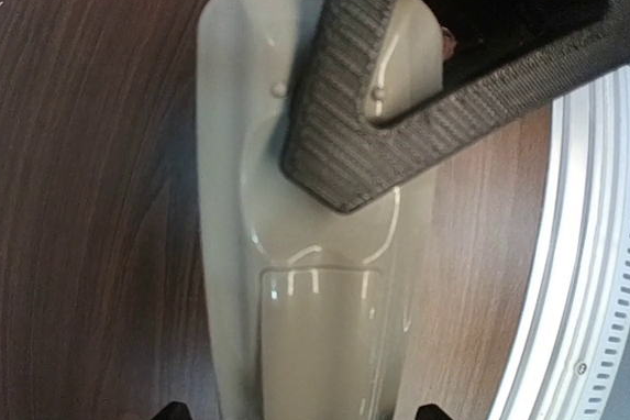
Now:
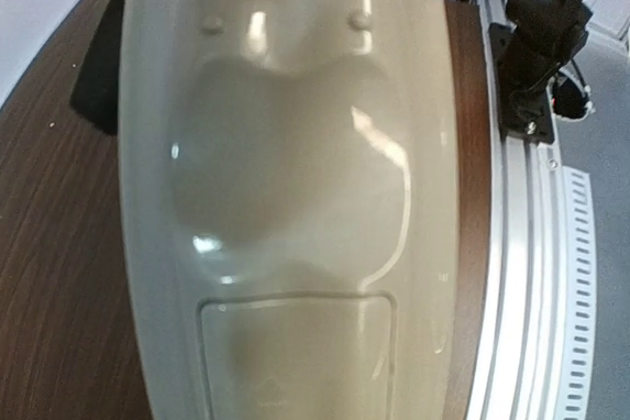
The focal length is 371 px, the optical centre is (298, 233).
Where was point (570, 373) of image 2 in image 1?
[617, 301]
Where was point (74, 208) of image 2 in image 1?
[31, 98]
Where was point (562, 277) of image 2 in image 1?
[620, 193]
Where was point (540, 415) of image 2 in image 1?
[584, 344]
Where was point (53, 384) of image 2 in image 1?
[29, 319]
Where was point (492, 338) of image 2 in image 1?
[547, 253]
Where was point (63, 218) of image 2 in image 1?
[19, 112]
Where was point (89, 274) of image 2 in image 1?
[55, 178]
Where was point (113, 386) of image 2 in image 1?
[98, 316]
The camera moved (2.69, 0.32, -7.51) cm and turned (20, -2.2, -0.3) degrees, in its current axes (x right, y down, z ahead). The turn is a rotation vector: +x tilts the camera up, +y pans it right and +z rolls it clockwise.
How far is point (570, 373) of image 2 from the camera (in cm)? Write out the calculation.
Same point in image 1: (617, 301)
Lens distortion: too large to triangulate
Estimated depth ≈ 26.1 cm
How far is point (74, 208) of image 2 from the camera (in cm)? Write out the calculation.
Same point in image 1: (31, 98)
Lens distortion: too large to triangulate
Estimated depth ≈ 35.8 cm
